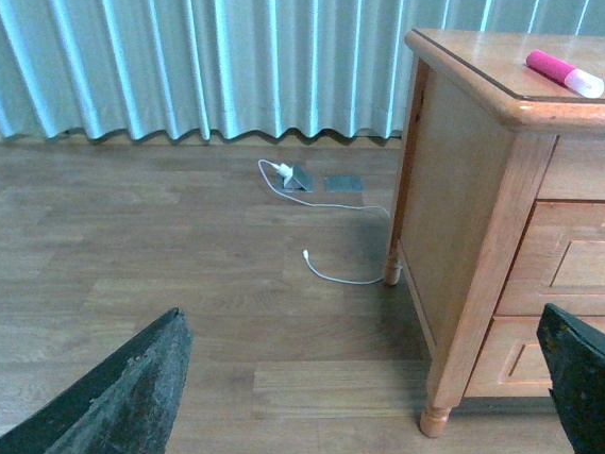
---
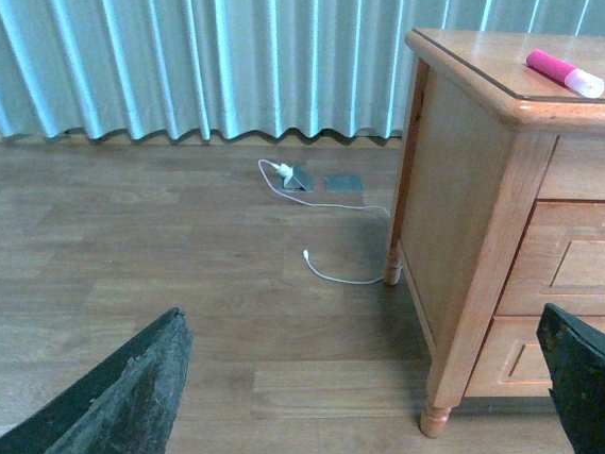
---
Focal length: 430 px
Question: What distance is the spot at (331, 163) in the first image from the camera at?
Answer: Around 1.56 meters.

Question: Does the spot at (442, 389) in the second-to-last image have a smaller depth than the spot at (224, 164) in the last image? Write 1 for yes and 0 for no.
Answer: 1

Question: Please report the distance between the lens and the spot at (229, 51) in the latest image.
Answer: Around 1.52 meters.

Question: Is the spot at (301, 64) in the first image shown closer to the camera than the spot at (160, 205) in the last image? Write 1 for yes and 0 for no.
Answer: 0

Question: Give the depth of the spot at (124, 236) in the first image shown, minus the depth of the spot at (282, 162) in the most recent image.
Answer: -0.44 meters.

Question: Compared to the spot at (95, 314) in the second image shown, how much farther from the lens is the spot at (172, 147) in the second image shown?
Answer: Around 0.77 meters.

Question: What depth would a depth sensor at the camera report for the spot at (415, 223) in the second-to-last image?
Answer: Around 0.74 meters.

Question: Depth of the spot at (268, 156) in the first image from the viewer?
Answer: Around 1.60 meters.

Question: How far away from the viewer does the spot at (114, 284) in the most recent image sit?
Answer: Around 0.96 meters.

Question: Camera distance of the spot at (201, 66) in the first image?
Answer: Around 1.52 meters.

